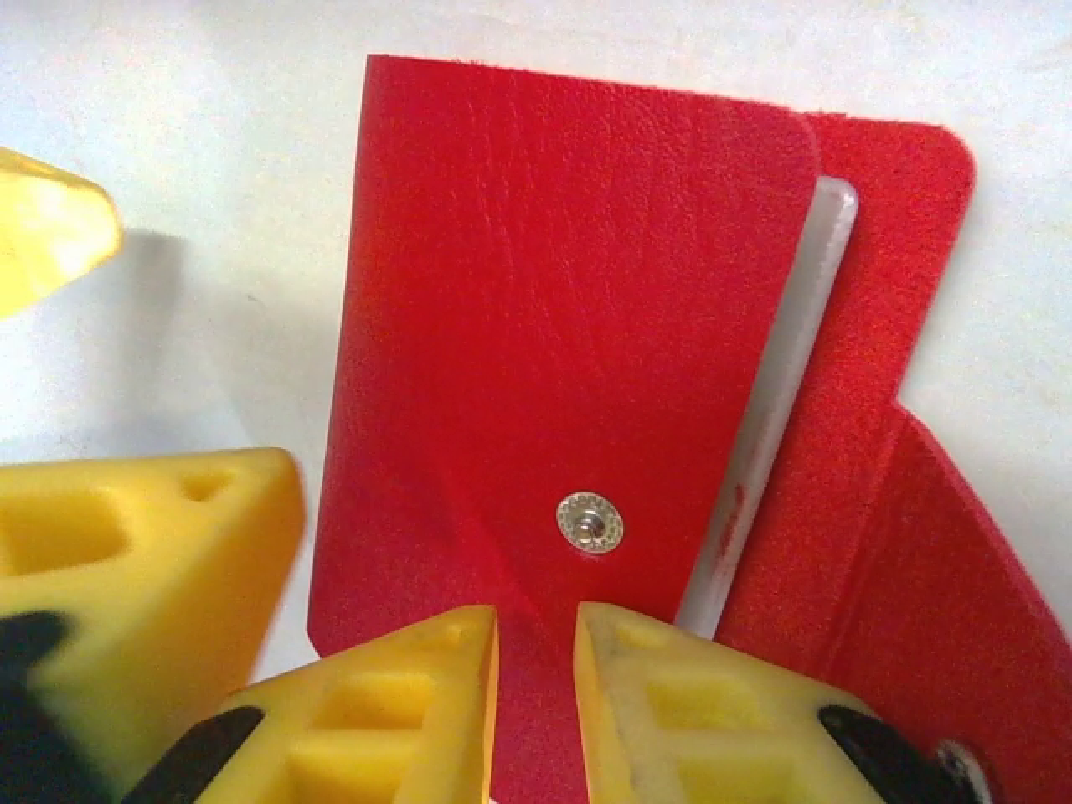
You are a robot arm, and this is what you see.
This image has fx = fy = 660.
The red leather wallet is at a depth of 9.3 centimeters.
